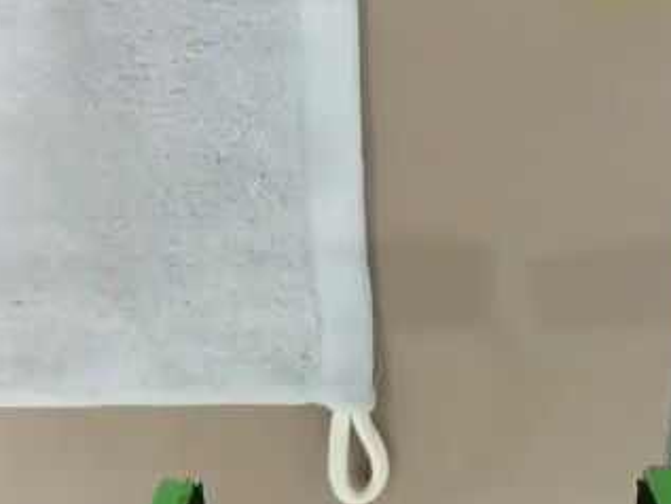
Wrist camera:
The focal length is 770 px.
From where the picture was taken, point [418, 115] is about 0.221 metres away.
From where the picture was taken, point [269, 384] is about 0.249 metres away.
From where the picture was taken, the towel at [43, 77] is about 0.231 metres away.
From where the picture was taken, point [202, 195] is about 0.235 metres away.
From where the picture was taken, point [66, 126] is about 0.234 metres away.
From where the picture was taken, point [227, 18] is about 0.220 metres away.
